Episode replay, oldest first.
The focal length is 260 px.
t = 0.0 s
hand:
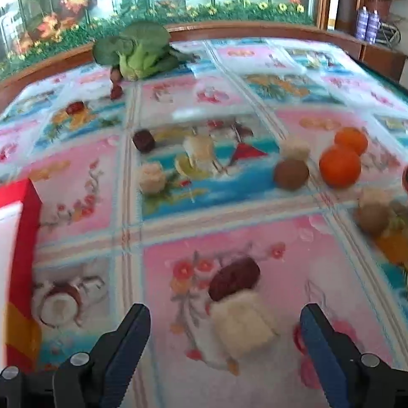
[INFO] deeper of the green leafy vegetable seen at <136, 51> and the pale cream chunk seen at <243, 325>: The green leafy vegetable
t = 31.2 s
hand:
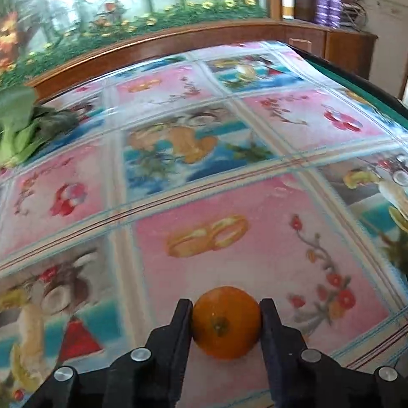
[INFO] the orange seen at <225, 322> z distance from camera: 9.7 centimeters
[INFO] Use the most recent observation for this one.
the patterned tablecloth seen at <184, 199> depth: 18.2 centimeters
